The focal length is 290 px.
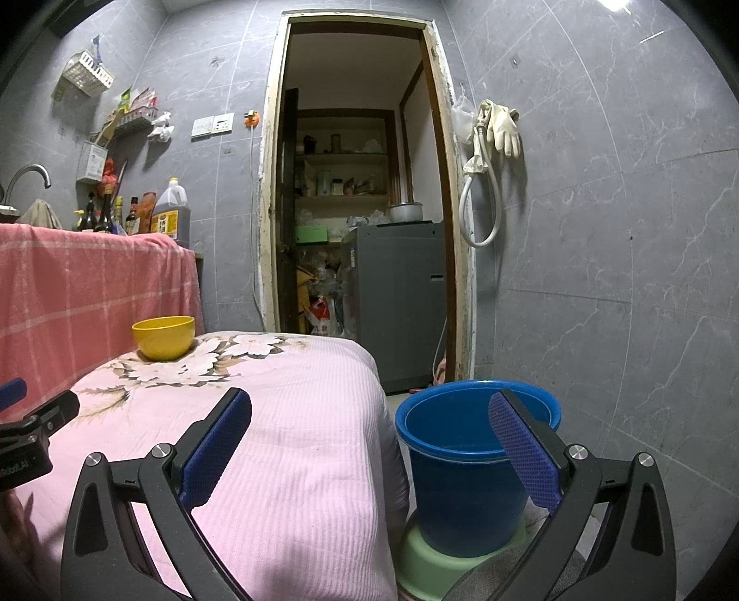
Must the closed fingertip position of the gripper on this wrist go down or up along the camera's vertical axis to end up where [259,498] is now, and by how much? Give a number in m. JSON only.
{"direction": "down", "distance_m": 0.091}

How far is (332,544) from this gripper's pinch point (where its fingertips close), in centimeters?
11.4

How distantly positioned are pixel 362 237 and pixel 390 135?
1.37m

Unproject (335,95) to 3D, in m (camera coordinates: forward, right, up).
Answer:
(1.813, -0.249, 1.713)

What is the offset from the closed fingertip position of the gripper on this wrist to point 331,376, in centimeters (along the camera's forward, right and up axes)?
(21.3, -4.4, -4.7)

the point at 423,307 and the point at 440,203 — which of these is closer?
the point at 423,307

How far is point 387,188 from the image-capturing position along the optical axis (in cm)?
216.2

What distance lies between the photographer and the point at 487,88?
79.8 centimetres

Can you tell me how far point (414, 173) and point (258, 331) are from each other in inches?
62.45

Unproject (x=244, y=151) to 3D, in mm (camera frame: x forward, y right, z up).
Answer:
(829, -433, 553)

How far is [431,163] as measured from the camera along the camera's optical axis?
61.77 inches

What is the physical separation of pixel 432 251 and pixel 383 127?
1.48 m

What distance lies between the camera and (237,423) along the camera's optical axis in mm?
97

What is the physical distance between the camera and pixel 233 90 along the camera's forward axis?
77.8 centimetres

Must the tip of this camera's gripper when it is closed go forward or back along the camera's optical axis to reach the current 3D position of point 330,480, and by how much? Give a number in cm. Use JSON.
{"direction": "forward", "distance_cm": 5.8}

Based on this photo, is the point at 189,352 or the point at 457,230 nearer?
the point at 189,352

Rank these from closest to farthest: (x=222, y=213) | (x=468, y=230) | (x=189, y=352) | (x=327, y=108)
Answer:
(x=189, y=352), (x=222, y=213), (x=468, y=230), (x=327, y=108)

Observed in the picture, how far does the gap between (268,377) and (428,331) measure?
1.12 m

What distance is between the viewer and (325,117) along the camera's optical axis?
6.616ft

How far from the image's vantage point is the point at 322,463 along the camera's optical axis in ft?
0.67

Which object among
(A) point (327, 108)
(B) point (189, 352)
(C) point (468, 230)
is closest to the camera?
(B) point (189, 352)

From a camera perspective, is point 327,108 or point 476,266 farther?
point 327,108

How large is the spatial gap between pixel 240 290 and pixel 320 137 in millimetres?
1799

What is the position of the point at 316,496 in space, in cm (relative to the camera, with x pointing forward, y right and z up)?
(16.9, -3.6, -13.4)

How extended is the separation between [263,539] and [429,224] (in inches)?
55.12

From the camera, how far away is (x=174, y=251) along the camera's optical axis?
61.4cm

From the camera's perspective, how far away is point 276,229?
940 mm
